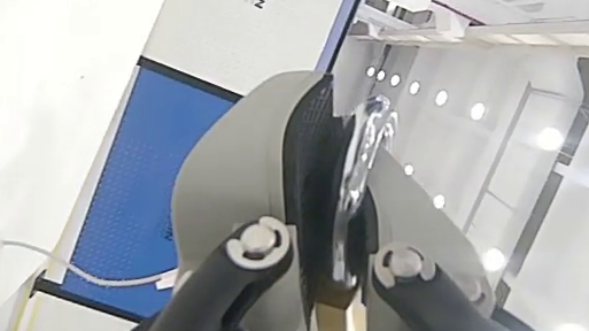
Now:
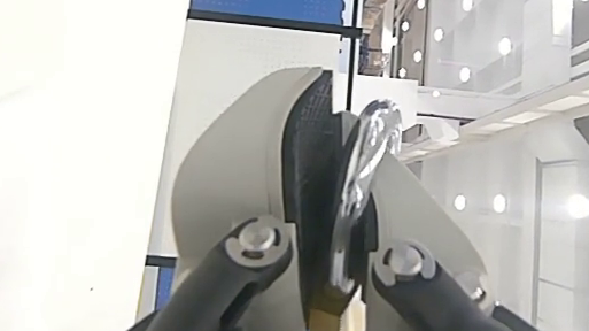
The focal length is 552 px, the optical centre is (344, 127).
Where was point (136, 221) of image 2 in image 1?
[135, 25]
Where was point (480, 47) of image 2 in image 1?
out of view
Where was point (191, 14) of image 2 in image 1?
out of view
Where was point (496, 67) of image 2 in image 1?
out of view
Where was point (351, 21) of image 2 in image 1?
out of view
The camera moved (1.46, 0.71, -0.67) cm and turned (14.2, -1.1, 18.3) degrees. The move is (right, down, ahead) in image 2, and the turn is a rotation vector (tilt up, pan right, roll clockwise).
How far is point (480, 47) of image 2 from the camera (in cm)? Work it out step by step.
Same point in image 1: out of view, so can't triangulate
Depth ≈ 782.5 cm
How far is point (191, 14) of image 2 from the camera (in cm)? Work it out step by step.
Same point in image 1: out of view, so can't triangulate
Depth ≈ 326.1 cm
